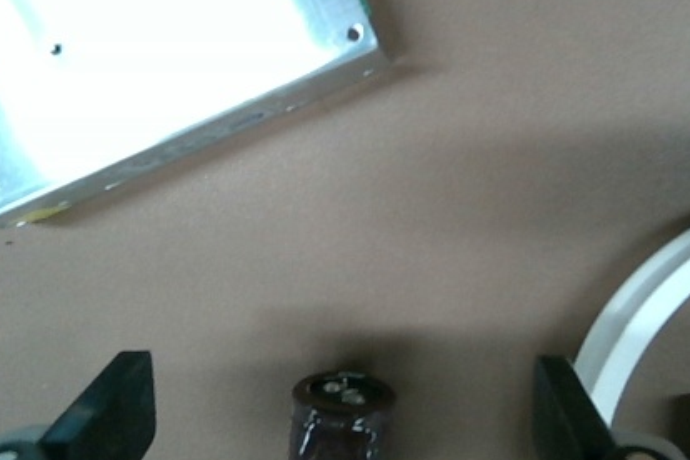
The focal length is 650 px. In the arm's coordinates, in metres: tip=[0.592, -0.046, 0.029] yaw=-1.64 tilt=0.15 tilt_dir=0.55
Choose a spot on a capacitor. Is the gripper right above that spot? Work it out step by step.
Capacitor: pixel (335, 452)
Spot straight below the gripper: (361, 349)
Offset right in the image ~ -0.005 m
Offset up in the image ~ -0.021 m
Image right, in the arm's axes = (cos(yaw), sin(yaw)) = (cos(-1.64), sin(-1.64)) = (-0.069, -0.998)
Image up, in the arm's axes = (-sin(yaw), cos(yaw)) = (0.998, -0.069)
Move = offset right * image right + offset up * image up = -0.005 * (-0.069, -0.998) + (-0.021) * (0.998, -0.069) = (-0.021, 0.006) m
New position = tip + move = (0.592, -0.046) + (-0.021, 0.006) = (0.571, -0.040) m
Length of the move = sqrt((-0.021)**2 + 0.006**2) = 0.022 m
Lined up (within 0.02 m)? 0.022 >= 0.02, so no
